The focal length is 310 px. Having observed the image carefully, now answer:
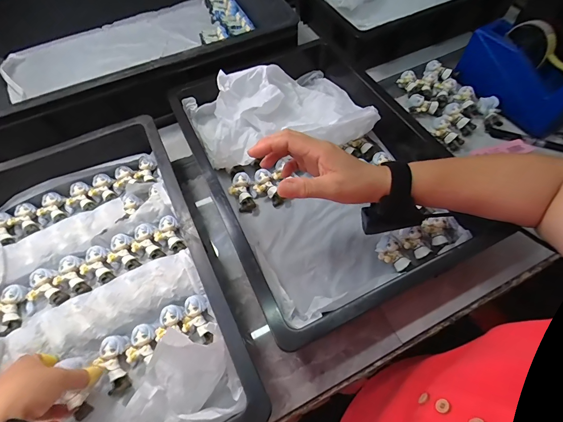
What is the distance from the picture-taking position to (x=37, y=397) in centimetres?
25.2

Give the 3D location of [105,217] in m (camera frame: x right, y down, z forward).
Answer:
(-0.261, 0.009, 0.456)

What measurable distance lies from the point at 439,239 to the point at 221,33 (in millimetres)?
606

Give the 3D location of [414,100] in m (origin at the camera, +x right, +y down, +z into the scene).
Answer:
(0.221, -0.184, 0.512)

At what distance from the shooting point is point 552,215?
31.1cm

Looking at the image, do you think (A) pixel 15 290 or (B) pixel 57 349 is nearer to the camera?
(B) pixel 57 349

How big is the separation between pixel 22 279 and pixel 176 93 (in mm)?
346

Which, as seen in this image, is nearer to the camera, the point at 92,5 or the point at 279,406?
the point at 279,406

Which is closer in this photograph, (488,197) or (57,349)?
(488,197)

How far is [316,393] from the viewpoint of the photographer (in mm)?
355

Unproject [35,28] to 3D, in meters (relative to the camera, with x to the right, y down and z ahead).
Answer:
(-0.537, -0.398, 0.670)

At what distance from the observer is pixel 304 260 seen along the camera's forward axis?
0.431 metres

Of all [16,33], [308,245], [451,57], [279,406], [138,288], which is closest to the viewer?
[279,406]

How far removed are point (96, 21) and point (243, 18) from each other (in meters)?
0.340

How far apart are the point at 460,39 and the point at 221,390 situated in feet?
2.260

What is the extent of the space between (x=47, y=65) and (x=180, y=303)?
66.0 centimetres

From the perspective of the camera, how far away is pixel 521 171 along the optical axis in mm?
303

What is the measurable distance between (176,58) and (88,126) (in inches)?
7.29

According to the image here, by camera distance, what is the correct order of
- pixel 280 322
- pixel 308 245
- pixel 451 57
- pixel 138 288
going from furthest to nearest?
pixel 451 57 → pixel 308 245 → pixel 138 288 → pixel 280 322

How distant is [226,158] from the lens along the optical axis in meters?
0.470

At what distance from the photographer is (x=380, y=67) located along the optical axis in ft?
1.866

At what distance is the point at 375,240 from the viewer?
1.409ft

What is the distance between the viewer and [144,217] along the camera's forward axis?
1.478 feet
